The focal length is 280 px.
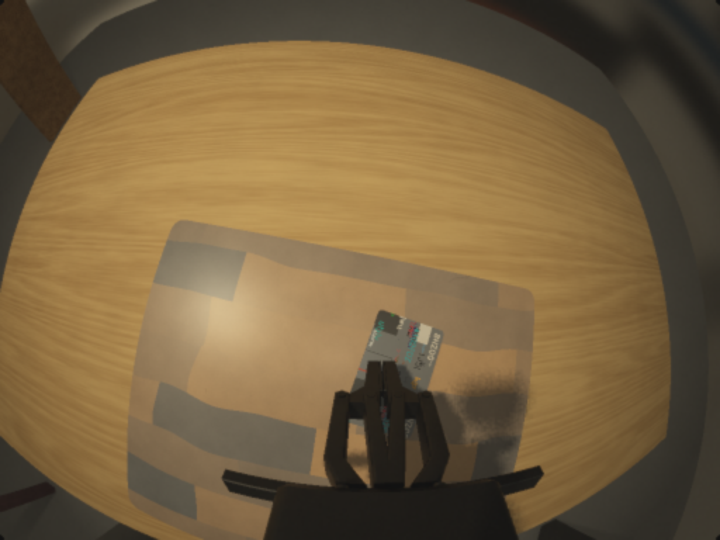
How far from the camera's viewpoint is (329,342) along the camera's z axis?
19.1cm

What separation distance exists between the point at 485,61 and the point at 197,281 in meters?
2.684

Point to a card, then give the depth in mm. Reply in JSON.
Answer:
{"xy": [407, 350], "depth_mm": 195}

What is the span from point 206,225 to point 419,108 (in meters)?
0.254

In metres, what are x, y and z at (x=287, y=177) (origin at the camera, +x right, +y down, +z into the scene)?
(-0.063, -0.080, 0.226)

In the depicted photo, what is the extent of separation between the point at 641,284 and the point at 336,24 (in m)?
2.547

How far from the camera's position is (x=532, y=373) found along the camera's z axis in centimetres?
20.1

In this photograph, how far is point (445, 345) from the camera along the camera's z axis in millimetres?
200

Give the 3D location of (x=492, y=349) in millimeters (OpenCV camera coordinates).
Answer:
(109, 65, 203)

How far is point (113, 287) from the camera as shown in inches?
6.96

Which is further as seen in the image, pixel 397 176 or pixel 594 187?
pixel 594 187

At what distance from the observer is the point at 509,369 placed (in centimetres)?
20.0

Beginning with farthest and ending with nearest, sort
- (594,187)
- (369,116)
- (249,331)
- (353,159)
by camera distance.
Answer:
(594,187)
(369,116)
(353,159)
(249,331)

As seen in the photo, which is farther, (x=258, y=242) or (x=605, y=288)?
(x=605, y=288)

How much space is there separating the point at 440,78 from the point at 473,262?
266 mm

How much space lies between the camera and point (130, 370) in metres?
0.161

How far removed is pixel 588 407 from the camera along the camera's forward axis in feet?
0.643

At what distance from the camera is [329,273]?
8.09 inches
